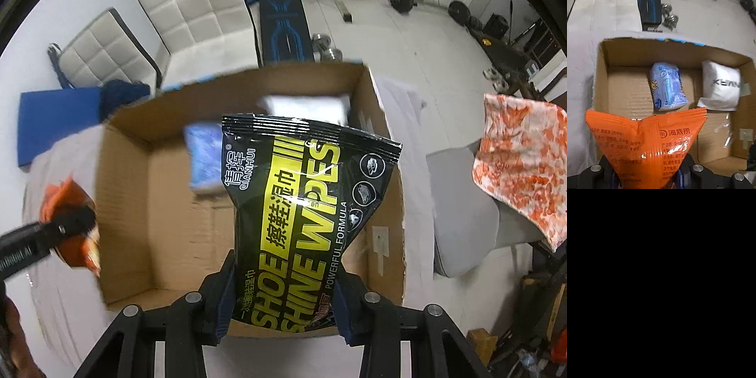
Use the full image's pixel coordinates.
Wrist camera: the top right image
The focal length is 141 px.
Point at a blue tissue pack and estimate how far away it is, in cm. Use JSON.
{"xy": [667, 89], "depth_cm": 26.8}
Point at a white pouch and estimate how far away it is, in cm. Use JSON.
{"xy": [722, 86], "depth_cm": 26.6}
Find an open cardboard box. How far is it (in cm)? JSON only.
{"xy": [622, 95], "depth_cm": 29.1}
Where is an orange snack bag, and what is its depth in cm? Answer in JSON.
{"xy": [644, 144], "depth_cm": 8.1}
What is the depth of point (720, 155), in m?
0.317
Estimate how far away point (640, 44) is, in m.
0.212
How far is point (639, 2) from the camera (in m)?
1.025
